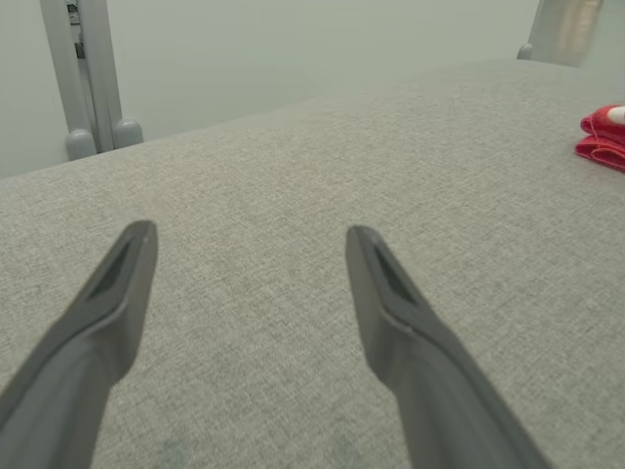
How far back from the lens is point x=77, y=329 (centimeters)?
Roughly 6.9 cm from the viewpoint.
How far back from the lens is point x=486, y=204 (centimeters)?
Roughly 25.5 cm from the viewpoint.
How far back from the lens is point x=116, y=15 (centimeters)?
Roughly 57.6 cm from the viewpoint.
How far back from the lens is point x=52, y=293 (centimeters)?
Roughly 17.1 cm from the viewpoint.
